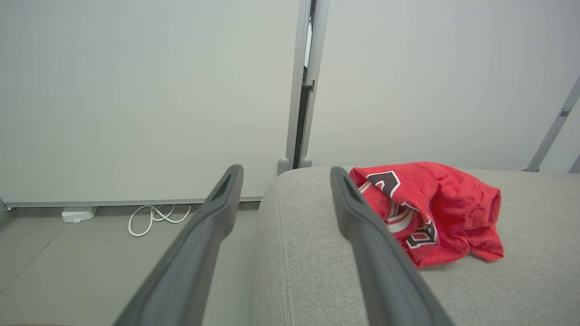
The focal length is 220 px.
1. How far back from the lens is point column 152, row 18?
52.4 cm.
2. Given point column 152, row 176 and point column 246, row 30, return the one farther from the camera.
Point column 152, row 176.
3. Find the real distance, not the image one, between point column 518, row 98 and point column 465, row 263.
90.3 cm.
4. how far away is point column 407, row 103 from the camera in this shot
72.9 cm.
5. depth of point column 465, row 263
25.7 cm.
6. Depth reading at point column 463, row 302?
21.5 cm.
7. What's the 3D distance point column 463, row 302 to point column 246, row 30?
66.7 cm.
